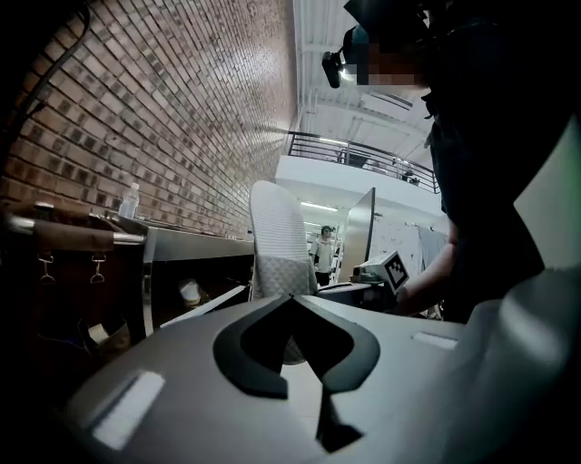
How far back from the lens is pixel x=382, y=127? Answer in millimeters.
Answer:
3438 millimeters
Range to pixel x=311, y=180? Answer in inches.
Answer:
108.8 inches
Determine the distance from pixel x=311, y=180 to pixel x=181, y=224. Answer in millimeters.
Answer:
2524 millimeters
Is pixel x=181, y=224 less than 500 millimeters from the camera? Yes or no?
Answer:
No
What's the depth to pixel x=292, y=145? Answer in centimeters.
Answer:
302.3 centimeters
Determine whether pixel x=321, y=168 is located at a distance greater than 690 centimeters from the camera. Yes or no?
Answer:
No
